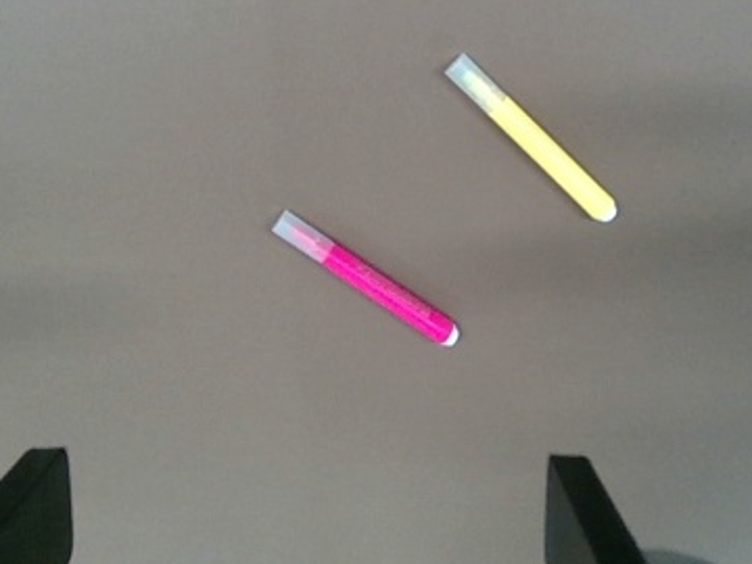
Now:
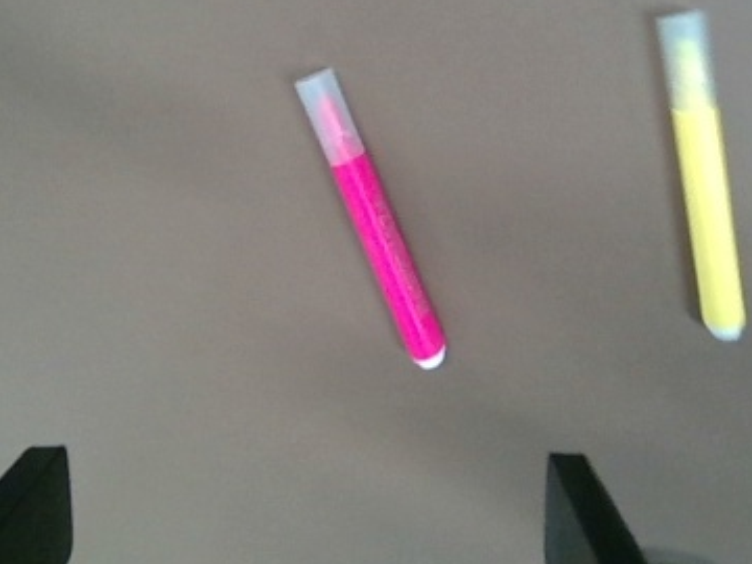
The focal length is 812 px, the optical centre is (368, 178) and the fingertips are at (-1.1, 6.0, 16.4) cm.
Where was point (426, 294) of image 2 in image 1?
[424, 301]
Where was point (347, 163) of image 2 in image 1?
[328, 256]
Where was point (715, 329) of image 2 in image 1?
[603, 217]
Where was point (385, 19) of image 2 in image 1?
[297, 164]
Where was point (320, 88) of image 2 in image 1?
[286, 224]
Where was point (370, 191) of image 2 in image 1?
[351, 262]
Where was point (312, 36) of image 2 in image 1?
[263, 197]
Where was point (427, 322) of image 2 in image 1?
[434, 317]
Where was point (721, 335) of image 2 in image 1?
[608, 217]
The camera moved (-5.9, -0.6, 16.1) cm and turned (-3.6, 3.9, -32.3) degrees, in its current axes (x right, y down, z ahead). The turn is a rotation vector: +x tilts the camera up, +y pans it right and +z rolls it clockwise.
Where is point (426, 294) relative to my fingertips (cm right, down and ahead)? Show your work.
In image 1: (424, 301)
Lens distortion: small
Corrected for the turn = (424, 301) rotated by (3.6, -3.9, 32.3) degrees = (311, 248)
Disparity in x = 311 - 426 = -115 px
Pixels from centre = 311 - 368 = -57 px
Depth = (focal length * move right - pixels from centre * move ahead) / disparity = (812 * (-5.9) - (-57) * 16.1) / (-115) = (-4790.8 - (-917.7)) / (-115) = -3873.1 / (-115) = 33.7 cm
Right of the camera = (x - centre x) * depth / focal length = (426 - 368) * 33.7 / 812 = 2.4 cm
Down from the camera = (y - centre y) * depth / focal length = (294 - 178) * 33.7 / 812 = 4.8 cm
Offset = (right, down, depth) - fingertips = (2.4, 4.8, 33.7) - (-1.1, 6.0, 16.4) = (3.5, -1.2, 17.3) cm
Between the fingers? no
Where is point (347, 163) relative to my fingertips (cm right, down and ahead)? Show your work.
In image 1: (328, 256)
Lens distortion: small
Corrected for the turn = (328, 256) rotated by (3.6, -3.9, 32.3) degrees = (254, 159)
Disparity in x = 254 - 347 = -93 px
Pixels from centre = 254 - 368 = -114 px
Depth = (focal length * move right - pixels from centre * move ahead) / disparity = (812 * (-5.9) - (-114) * 16.1) / (-93) = (-4790.8 - (-1835.4)) / (-93) = -2955.4 / (-93) = 31.8 cm
Right of the camera = (x - centre x) * depth / focal length = (347 - 368) * 31.8 / 812 = -0.8 cm
Down from the camera = (y - centre y) * depth / focal length = (163 - 178) * 31.8 / 812 = -0.6 cm
Offset = (right, down, depth) - fingertips = (-0.8, -0.6, 31.8) - (-1.1, 6.0, 16.4) = (0.3, -6.6, 15.4) cm
Between the fingers? no
